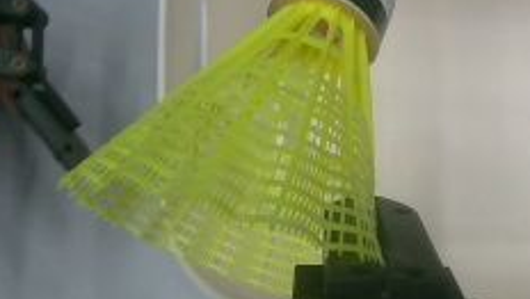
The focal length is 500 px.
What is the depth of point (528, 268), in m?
0.303
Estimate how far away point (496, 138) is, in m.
0.309
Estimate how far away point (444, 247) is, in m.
0.301
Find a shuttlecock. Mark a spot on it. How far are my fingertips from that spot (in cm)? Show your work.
Where the fingertips would meet: pixel (356, 240), depth ≈ 11.2 cm
Shuttlecock: pixel (231, 179), depth ≈ 9.0 cm
Forward = object depth − fingertip depth = 9.0 − 11.2 = -2.2 cm
Right of the fingertips ≈ -2.4 cm
Down from the fingertips ≈ -1.2 cm
Distance = √(forward² + right² + down²) = √((-2.2)² + (-2.4)² + (-1.2)²) = 3.5 cm
